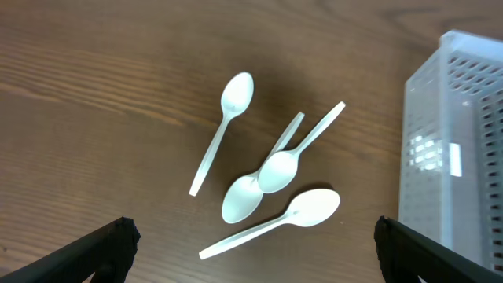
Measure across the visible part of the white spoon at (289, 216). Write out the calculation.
Actual size ≈ 16.8 cm
Opposite edges: (200, 252), (339, 196)
Size in pixels = sqrt((339 - 200)^2 + (252 - 196)^2) = 150 px
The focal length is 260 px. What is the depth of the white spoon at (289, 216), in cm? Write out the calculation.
Depth = focal length * actual size / size in pixels = 260 * 16.8 / 150 = 29.1 cm
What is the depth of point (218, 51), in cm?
35.9
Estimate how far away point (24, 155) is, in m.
0.29
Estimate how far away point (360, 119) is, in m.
0.34
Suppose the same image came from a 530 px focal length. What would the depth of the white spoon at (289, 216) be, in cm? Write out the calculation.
Depth = focal length * actual size / size in pixels = 530 * 16.8 / 150 = 59.4 cm
